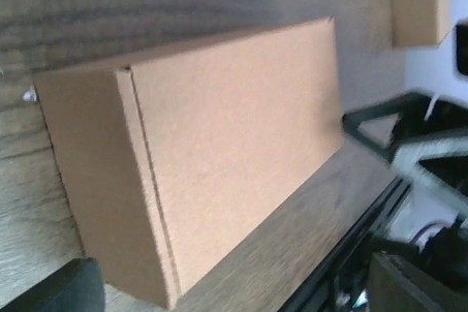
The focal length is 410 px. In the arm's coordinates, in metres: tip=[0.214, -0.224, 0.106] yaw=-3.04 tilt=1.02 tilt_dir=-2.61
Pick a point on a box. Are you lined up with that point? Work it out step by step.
Box: pixel (229, 141)
Spot straight below the gripper: (16, 216)
Offset right in the image ≈ 0.068 m
Offset up in the image ≈ 0.025 m
Image right, in the arm's axes = (cos(yaw), sin(yaw)) = (cos(-3.04), sin(-3.04)) = (-0.995, -0.101)
Image up, in the arm's axes = (-sin(yaw), cos(yaw)) = (0.101, -0.995)
Move = offset right * image right + offset up * image up = 0.068 * (-0.995, -0.101) + 0.025 * (0.101, -0.995) = (-0.065, -0.032) m
Goal = tip + move = (0.214, -0.224) + (-0.065, -0.032) = (0.149, -0.256) m
Length of the move = sqrt((-0.065)^2 + (-0.032)^2) = 0.072 m
Lined up (within 0.02 m)? 0.072 >= 0.02, so no
